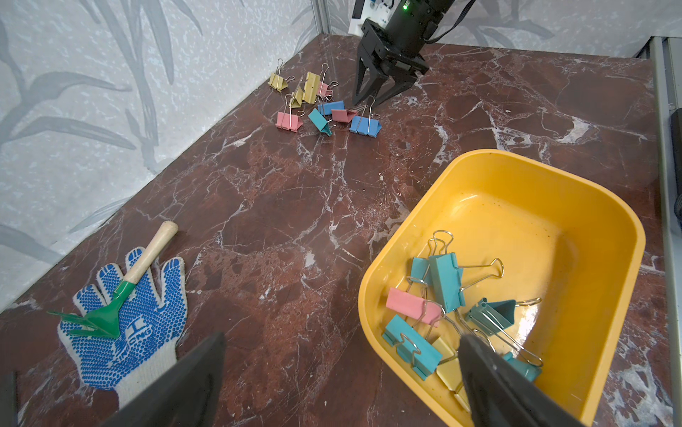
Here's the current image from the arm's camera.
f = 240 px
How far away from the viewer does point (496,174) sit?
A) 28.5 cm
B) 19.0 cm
A
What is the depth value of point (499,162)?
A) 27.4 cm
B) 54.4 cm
A
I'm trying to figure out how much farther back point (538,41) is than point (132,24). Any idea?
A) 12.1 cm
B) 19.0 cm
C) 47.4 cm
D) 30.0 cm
A
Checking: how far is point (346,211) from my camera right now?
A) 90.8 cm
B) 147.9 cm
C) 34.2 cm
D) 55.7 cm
C
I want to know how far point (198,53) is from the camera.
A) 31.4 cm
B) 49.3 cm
B
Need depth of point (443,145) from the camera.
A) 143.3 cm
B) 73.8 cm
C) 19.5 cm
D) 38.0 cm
D
